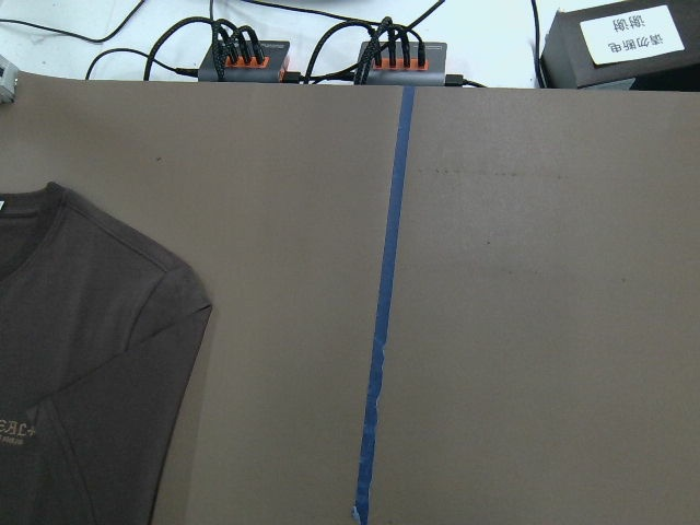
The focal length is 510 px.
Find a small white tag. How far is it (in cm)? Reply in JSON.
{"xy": [642, 33], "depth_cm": 45.7}
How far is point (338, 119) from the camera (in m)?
0.439
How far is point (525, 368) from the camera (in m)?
0.366
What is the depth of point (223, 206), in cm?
43.3
